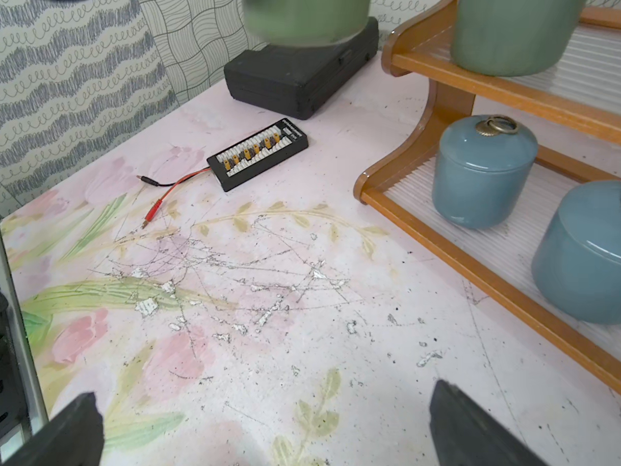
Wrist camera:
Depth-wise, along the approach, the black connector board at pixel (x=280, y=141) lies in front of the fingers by 434 mm.
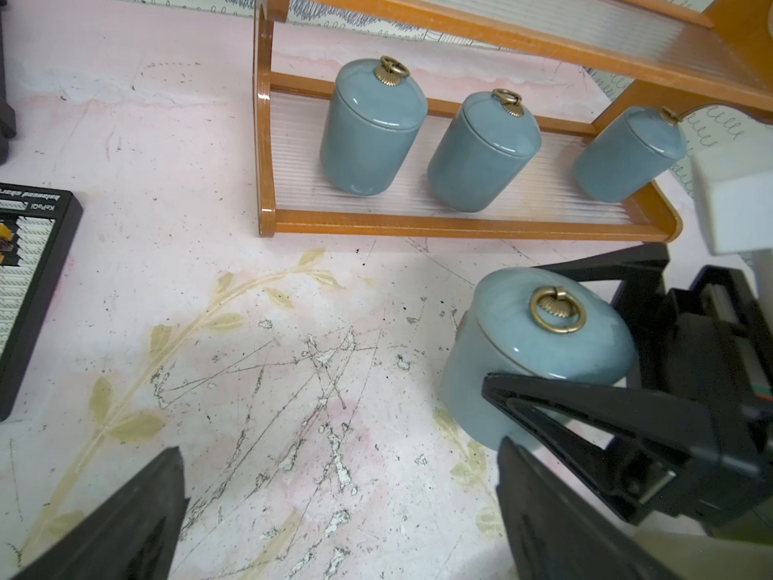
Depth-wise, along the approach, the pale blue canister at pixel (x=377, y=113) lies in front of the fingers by 199 mm.
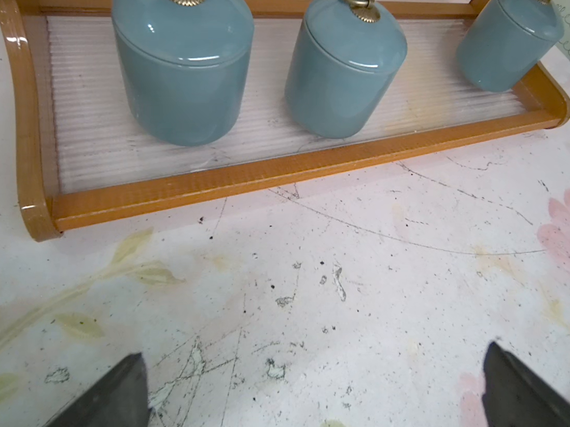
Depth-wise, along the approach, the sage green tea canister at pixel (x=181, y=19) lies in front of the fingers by 134 mm.
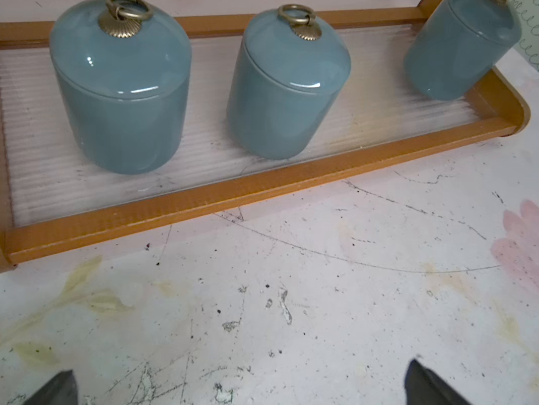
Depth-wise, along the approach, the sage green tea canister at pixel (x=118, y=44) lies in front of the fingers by 127 mm.
